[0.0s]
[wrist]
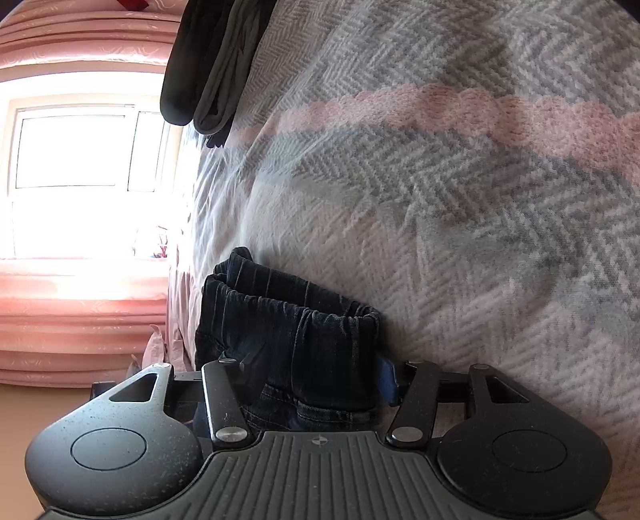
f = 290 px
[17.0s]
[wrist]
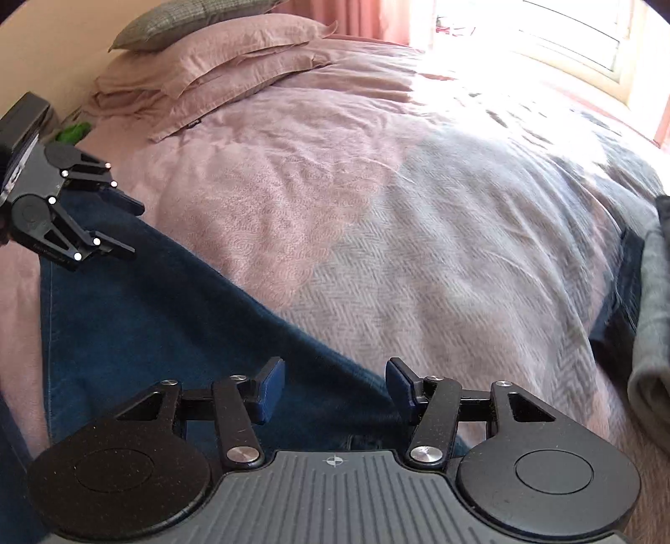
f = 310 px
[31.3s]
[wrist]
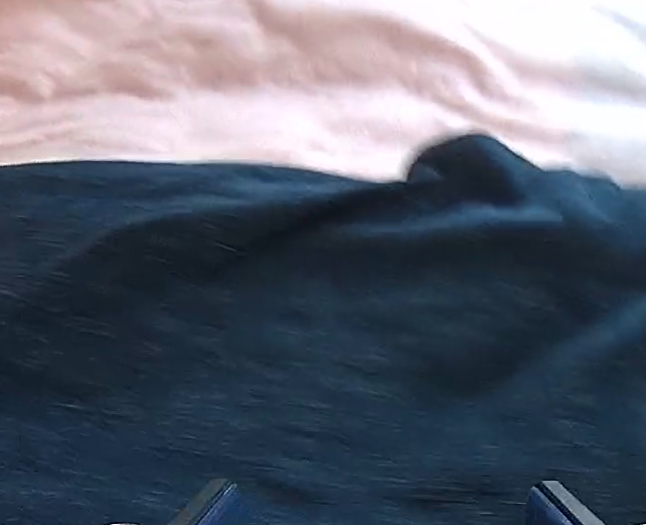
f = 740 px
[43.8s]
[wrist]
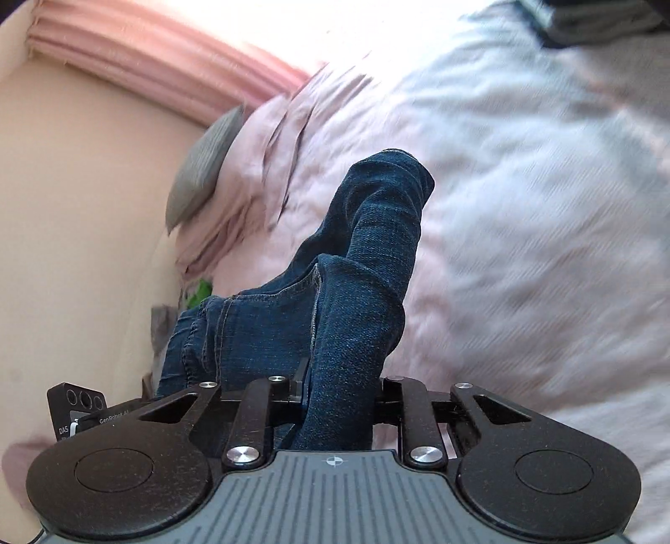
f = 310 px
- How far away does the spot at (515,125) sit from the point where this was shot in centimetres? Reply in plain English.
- From the viewpoint of this photo, the spot at (515,125) is 29.2 centimeters away.
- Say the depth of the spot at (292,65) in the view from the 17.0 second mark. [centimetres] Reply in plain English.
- The spot at (292,65) in the view from the 17.0 second mark sits 64.1 centimeters from the camera.
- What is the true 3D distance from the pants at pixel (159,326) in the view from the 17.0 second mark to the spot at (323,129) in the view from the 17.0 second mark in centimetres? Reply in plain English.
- The direct distance between the pants at pixel (159,326) in the view from the 17.0 second mark and the spot at (323,129) in the view from the 17.0 second mark works out to 36.9 centimeters.
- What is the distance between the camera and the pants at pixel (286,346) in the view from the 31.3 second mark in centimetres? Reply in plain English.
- Seen from the camera, the pants at pixel (286,346) in the view from the 31.3 second mark lies at a depth of 23.9 centimeters.
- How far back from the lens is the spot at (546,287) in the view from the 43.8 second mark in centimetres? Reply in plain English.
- The spot at (546,287) in the view from the 43.8 second mark has a depth from the camera of 21.6 centimeters.
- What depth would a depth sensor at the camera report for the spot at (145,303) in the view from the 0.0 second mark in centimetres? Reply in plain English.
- The spot at (145,303) in the view from the 0.0 second mark lies at roughly 164.8 centimeters from the camera.
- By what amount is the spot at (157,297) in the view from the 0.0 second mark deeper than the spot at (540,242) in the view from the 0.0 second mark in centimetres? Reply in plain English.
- The spot at (157,297) in the view from the 0.0 second mark sits deeper in the scene than the spot at (540,242) in the view from the 0.0 second mark, by 160.7 centimeters.
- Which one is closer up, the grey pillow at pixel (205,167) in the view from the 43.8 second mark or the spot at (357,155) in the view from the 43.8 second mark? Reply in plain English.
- Of the grey pillow at pixel (205,167) in the view from the 43.8 second mark and the spot at (357,155) in the view from the 43.8 second mark, the camera is closer to the spot at (357,155) in the view from the 43.8 second mark.
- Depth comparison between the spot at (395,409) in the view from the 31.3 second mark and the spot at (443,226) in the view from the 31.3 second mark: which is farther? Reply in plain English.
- In terms of distance to the camera, between the spot at (395,409) in the view from the 31.3 second mark and the spot at (443,226) in the view from the 31.3 second mark the larger belongs to the spot at (443,226) in the view from the 31.3 second mark.
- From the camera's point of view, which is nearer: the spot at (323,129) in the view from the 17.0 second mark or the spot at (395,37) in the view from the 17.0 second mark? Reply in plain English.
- Between the spot at (323,129) in the view from the 17.0 second mark and the spot at (395,37) in the view from the 17.0 second mark, the lens is nearest to the spot at (323,129) in the view from the 17.0 second mark.
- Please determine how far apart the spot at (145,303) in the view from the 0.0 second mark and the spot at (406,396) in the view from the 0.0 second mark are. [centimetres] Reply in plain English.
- The vector from the spot at (145,303) in the view from the 0.0 second mark to the spot at (406,396) in the view from the 0.0 second mark has a length of 192.0 centimeters.
